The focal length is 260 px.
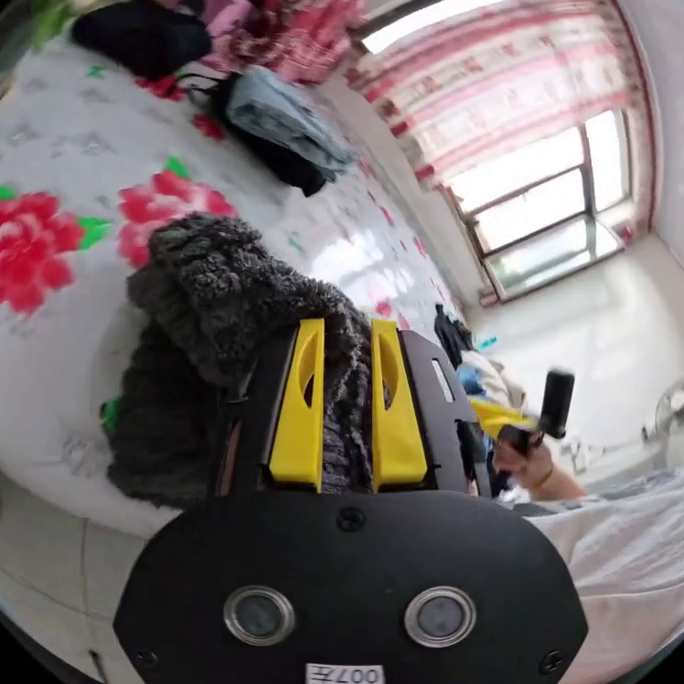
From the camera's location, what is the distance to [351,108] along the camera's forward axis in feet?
3.755

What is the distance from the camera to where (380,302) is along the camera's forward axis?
0.699 m

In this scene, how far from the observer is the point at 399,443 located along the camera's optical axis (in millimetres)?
70

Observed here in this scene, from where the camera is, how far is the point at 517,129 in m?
1.063

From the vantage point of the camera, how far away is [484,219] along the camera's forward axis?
1.912 m

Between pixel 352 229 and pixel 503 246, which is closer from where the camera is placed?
pixel 352 229

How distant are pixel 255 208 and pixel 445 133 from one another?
1.591 m

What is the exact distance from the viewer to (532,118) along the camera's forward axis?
96.3cm

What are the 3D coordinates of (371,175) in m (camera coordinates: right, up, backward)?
(0.165, 0.970, -1.298)

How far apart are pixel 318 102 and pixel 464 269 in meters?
1.835

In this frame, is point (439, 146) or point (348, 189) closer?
point (348, 189)

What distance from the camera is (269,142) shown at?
1.251ft

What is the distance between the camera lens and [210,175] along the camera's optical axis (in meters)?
0.310

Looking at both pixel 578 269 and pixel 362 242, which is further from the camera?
pixel 578 269

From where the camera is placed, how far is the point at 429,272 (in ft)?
5.164

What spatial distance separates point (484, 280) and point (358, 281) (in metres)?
2.156

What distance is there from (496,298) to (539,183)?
1.195 m

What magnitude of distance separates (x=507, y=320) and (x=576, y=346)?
73.6 centimetres

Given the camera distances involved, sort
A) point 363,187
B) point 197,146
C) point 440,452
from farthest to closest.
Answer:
point 363,187 > point 197,146 > point 440,452

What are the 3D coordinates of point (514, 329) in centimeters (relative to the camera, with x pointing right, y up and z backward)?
(168.1, 9.4, -216.9)

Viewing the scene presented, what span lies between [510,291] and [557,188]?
3.696 ft

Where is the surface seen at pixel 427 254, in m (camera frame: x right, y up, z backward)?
(0.648, 0.659, -1.810)

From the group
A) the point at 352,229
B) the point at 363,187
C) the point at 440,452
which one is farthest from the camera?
the point at 363,187
